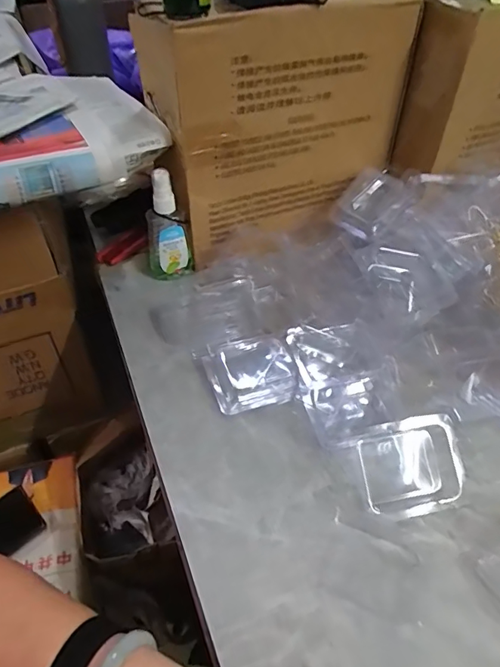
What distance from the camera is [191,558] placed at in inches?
13.75

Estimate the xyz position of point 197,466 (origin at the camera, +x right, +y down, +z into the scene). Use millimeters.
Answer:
(-46, 116, 407)

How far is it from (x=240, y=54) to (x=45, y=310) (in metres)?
0.392

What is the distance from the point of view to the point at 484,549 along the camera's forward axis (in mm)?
359

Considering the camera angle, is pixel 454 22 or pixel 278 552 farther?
pixel 454 22

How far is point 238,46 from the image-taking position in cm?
44.0

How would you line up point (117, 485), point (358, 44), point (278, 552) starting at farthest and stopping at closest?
1. point (117, 485)
2. point (358, 44)
3. point (278, 552)

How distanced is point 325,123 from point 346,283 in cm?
18.9

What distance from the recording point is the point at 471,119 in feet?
1.766

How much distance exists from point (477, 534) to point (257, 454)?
18.7 cm

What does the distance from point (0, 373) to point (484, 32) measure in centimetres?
71.7

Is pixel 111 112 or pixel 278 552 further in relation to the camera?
pixel 111 112

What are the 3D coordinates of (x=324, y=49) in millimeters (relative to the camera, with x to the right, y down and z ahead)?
(81, -306, 502)

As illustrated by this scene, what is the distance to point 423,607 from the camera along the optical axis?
33.0 centimetres

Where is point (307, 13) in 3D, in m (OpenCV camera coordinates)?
(0.056, -0.314, 0.456)

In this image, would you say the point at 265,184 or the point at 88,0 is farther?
the point at 88,0

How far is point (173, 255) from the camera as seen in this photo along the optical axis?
553 mm

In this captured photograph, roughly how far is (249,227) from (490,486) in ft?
1.251

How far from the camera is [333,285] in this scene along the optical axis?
537 millimetres

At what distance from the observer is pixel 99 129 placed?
493mm

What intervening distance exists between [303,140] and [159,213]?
0.606 feet

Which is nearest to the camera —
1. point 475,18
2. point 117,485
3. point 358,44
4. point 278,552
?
point 278,552

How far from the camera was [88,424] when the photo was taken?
0.819 meters
